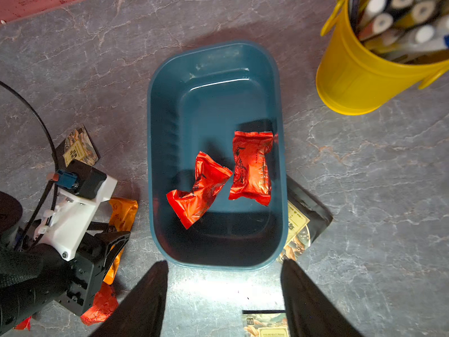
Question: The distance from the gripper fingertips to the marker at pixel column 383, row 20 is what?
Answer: 180mm

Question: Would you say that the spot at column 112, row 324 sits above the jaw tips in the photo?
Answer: no

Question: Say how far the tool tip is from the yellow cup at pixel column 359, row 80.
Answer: 192mm

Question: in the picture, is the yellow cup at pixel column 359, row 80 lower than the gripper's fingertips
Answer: no

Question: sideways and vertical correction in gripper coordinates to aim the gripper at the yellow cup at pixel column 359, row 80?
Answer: right: 125mm / up: 75mm

